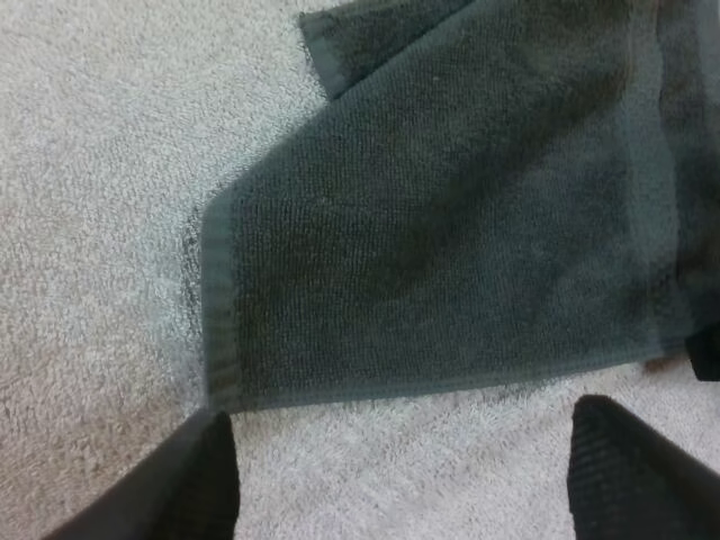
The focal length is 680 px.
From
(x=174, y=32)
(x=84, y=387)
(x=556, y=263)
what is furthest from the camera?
(x=556, y=263)

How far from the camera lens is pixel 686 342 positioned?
1.128 ft

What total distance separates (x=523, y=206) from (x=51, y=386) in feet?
0.717

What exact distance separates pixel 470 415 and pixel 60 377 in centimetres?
16.9

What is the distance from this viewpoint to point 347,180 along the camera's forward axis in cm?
29.5

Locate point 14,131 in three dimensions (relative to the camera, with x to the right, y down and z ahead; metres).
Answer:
(-0.140, -0.059, 0.268)

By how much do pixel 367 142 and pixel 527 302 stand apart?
105mm

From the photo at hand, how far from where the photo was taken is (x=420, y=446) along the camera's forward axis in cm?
29.7

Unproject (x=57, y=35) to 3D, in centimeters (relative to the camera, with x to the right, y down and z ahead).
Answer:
(-12.8, -10.0, 27.8)

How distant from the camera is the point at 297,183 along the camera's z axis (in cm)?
28.8

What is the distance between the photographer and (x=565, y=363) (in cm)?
32.4

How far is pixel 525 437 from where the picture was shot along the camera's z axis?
12.34 inches

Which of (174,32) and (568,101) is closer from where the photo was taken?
(174,32)

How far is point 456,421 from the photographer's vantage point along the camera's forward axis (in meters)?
0.304

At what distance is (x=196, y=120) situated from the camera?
0.291 meters

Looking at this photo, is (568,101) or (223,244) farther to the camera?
(568,101)

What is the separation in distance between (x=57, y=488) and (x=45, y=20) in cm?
18.3

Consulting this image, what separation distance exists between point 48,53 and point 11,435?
14.9 cm

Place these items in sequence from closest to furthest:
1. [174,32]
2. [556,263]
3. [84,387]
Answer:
[84,387] < [174,32] < [556,263]

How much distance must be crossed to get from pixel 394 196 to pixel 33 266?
0.482 ft

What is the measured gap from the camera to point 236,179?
11.51 inches

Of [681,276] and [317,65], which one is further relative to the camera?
[681,276]

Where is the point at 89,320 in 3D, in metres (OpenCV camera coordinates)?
(-0.110, 0.014, 0.266)
